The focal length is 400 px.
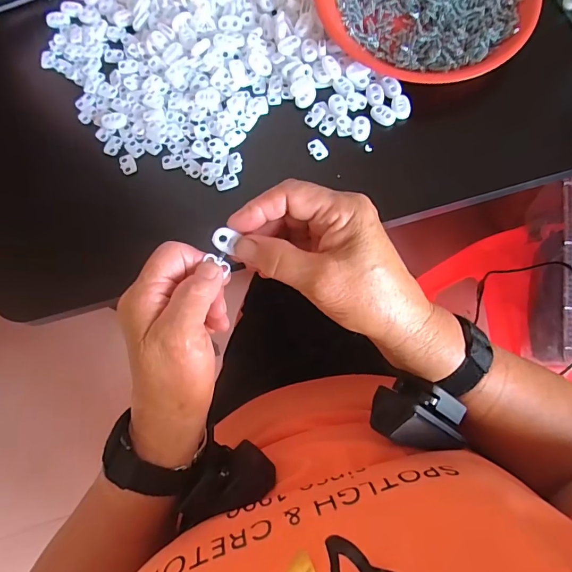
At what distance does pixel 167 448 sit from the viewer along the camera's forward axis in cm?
23.5

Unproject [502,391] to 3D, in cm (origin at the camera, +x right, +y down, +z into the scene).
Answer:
(14.2, 6.9, 26.4)

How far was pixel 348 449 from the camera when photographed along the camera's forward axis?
26.9cm

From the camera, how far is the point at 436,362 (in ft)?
0.82

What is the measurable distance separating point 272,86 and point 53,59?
0.22 m

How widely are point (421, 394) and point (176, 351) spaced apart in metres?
0.15

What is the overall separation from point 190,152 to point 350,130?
0.461 feet

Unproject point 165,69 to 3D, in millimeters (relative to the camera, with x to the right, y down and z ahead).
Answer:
(-111, -199, 371)

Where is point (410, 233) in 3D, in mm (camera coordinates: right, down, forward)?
(345, -146, 1122)

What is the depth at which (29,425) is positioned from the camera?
1127 millimetres

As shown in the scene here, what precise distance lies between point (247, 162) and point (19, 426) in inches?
45.21

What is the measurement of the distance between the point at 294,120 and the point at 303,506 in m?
0.30

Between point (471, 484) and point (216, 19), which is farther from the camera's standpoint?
point (216, 19)

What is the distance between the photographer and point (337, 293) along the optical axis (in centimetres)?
22.9

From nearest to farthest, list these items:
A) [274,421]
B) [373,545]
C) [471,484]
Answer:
[373,545]
[471,484]
[274,421]

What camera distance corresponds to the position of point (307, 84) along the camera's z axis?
36.1 centimetres

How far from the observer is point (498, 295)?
2.075ft

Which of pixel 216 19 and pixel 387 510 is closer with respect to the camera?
pixel 387 510

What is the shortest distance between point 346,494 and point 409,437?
57 millimetres

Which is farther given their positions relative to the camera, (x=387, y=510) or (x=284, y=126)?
(x=284, y=126)

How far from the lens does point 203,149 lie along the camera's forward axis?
35.2 centimetres

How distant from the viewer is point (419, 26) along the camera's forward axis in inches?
14.48

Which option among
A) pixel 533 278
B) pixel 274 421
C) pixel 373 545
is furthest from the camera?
pixel 533 278
